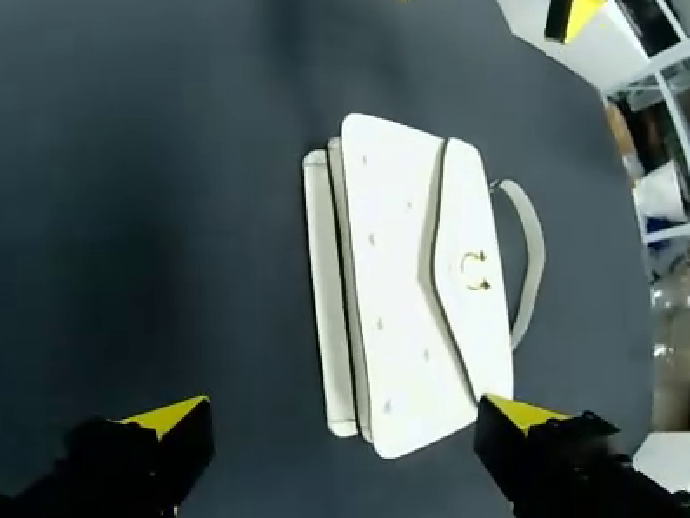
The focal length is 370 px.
- shallower of point (59, 205) and point (171, 32): point (59, 205)
- shallower of point (119, 350) and point (570, 285): point (119, 350)
- shallower of the bag at (400, 278) and point (464, 79): the bag at (400, 278)
- shallower of point (430, 73) and point (251, 299): point (251, 299)
- estimated 3D distance, the bag at (400, 278) to point (119, 350): 0.17 meters
